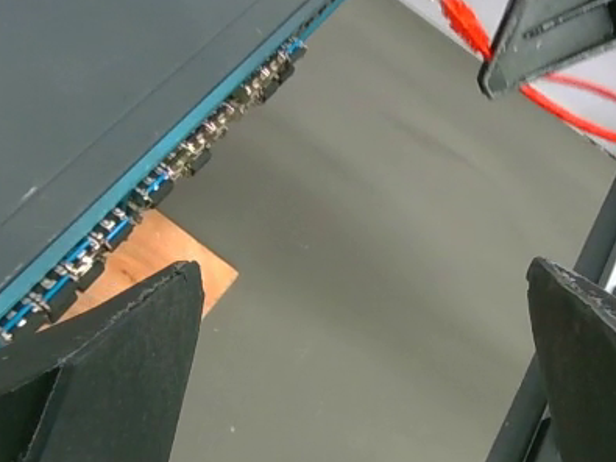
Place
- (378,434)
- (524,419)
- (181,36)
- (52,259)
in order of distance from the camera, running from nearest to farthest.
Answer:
(52,259) < (181,36) < (378,434) < (524,419)

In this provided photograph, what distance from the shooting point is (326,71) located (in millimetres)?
661

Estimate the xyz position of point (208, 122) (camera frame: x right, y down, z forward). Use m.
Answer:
(-0.041, -0.046, 0.257)

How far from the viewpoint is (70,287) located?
0.219m

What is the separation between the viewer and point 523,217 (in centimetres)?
64.9

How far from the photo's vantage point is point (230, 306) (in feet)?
1.743

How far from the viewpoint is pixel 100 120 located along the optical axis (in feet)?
0.767

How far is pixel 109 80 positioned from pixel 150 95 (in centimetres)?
1.6

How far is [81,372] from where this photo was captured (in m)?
0.092

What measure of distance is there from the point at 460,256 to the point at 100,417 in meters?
0.543

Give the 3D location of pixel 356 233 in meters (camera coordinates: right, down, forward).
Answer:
(0.047, 0.002, 0.589)

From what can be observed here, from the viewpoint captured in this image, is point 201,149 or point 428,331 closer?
point 201,149

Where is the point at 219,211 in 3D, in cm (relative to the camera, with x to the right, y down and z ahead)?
(-8.0, -1.8, 56.4)

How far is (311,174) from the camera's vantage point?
603 millimetres

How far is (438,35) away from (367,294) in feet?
1.165

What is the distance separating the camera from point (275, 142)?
607 millimetres

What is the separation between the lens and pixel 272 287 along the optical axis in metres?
0.547

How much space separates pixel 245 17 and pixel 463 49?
52.2 cm

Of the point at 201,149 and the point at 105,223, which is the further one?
the point at 201,149

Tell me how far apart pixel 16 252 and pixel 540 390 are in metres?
0.508

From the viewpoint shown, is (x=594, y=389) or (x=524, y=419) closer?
(x=594, y=389)

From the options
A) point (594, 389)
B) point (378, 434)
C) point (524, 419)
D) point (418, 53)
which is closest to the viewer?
point (594, 389)

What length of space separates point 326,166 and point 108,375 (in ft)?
1.709
